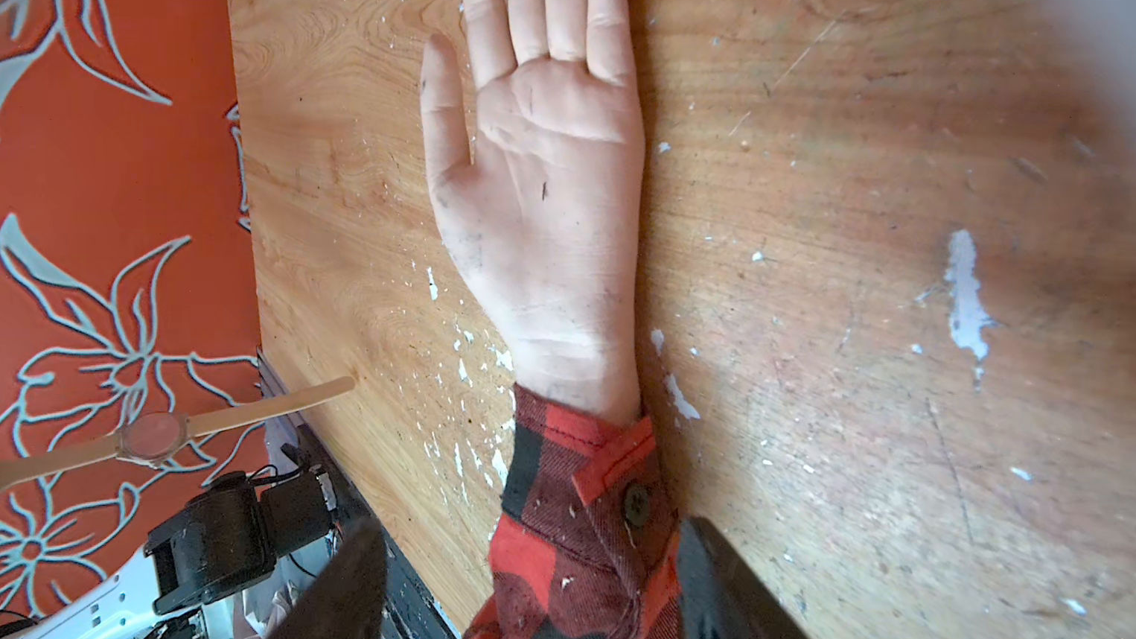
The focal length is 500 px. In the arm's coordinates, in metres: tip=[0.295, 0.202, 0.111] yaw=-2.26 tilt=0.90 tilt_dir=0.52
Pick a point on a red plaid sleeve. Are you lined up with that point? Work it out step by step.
Red plaid sleeve: pixel (575, 633)
Going straight down, the gripper lands at: (774, 399)
Gap right in the picture ≈ -0.040 m
Gap up in the picture ≈ -0.082 m
Picture right, in the arm's axes = (cos(yaw), sin(yaw)) = (cos(-2.26), sin(-2.26)) = (-0.636, -0.772)
Picture up, in the arm's axes = (-sin(yaw), cos(yaw)) = (0.772, -0.636)
Move = gap right × picture right + gap up × picture up = -0.040 × (-0.636, -0.772) + (-0.082) × (0.772, -0.636) = (-0.038, 0.083) m
Goal = tip + move = (0.295, 0.202) + (-0.038, 0.083) = (0.257, 0.285) m
Distance to move = √((-0.038)² + 0.083²) = 0.091 m
Lined up (within 0.02 m)? 0.091 ≥ 0.02, so no
